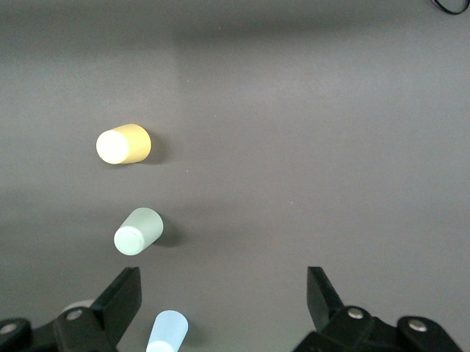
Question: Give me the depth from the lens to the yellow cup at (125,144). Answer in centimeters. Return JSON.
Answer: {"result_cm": 47.6}

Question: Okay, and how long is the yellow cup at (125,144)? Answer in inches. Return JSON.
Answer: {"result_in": 4.0}

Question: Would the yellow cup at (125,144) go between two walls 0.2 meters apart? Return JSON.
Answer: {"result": true}

